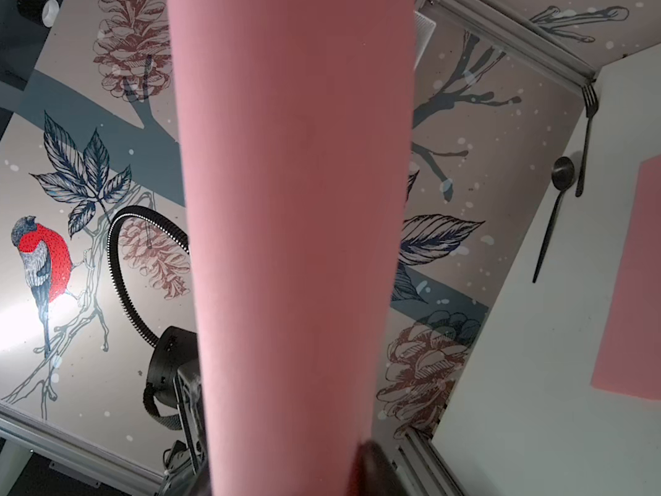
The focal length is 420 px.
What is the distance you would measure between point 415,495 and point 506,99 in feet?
2.285

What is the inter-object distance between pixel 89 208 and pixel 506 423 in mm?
769

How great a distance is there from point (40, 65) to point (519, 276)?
0.921 metres

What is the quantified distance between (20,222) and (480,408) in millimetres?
856

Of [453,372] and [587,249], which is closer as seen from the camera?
[587,249]

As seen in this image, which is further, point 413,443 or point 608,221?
point 413,443

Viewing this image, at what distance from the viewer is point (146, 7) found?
0.713 metres

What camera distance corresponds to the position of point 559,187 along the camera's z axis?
74.1 centimetres

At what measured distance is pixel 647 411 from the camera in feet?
1.563

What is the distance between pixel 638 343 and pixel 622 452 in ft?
0.367

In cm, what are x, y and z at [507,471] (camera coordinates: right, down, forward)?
(23.5, 27.9, 60.6)

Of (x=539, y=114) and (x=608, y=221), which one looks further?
(x=539, y=114)

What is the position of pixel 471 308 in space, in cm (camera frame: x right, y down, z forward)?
(27.6, 10.9, 87.4)

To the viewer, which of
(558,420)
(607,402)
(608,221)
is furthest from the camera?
(608,221)

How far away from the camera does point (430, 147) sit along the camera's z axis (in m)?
0.835

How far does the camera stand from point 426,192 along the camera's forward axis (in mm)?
842

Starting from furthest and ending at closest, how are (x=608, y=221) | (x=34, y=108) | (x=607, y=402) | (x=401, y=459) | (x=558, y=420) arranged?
(x=401, y=459)
(x=34, y=108)
(x=608, y=221)
(x=558, y=420)
(x=607, y=402)

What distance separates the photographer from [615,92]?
72.8cm

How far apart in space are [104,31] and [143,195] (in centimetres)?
28.7

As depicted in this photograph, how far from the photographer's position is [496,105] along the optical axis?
844mm

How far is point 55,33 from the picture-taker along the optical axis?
2.272 feet

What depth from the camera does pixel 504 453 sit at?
625 mm

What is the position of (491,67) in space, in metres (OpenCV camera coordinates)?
(0.312, -0.331, 0.836)
